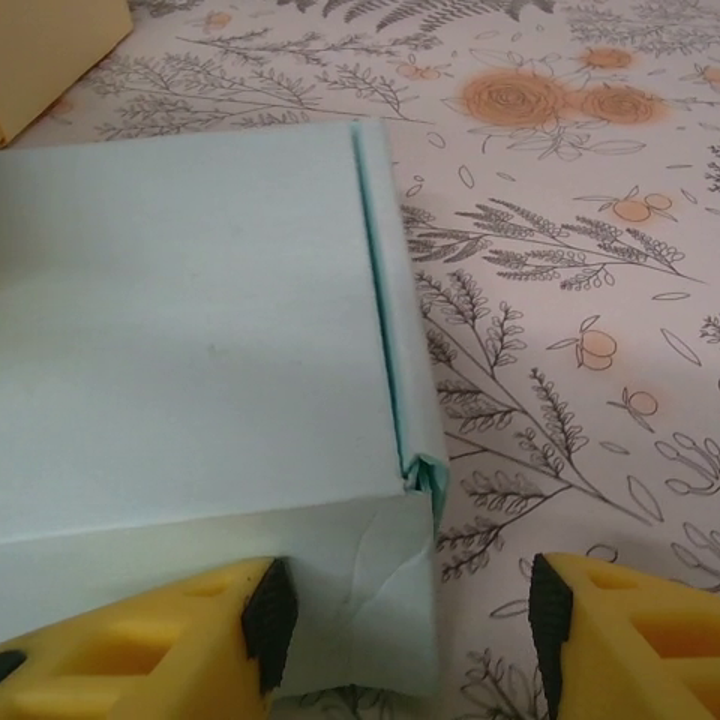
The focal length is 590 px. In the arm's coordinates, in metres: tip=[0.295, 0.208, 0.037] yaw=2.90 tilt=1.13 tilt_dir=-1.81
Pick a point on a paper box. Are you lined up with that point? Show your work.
Paper box: pixel (176, 386)
Where the gripper would land, going straight down: (409, 582)
Error right in the image: about -0.037 m
Error up in the image: about 0.025 m
Image right, in the arm's axes = (cos(yaw), sin(yaw)) = (cos(2.90), sin(2.90)) = (-0.971, 0.239)
Image up, in the arm's axes = (-sin(yaw), cos(yaw)) = (-0.239, -0.971)
Move = error right * image right + error up * image up = -0.037 * (-0.971, 0.239) + 0.025 * (-0.239, -0.971) = (0.030, -0.033) m
Goal = tip + move = (0.295, 0.208) + (0.030, -0.033) = (0.325, 0.175) m
Distance to move = sqrt(0.030^2 + (-0.033)^2) = 0.045 m
Lined up (within 0.02 m)? 0.045 >= 0.02, so no
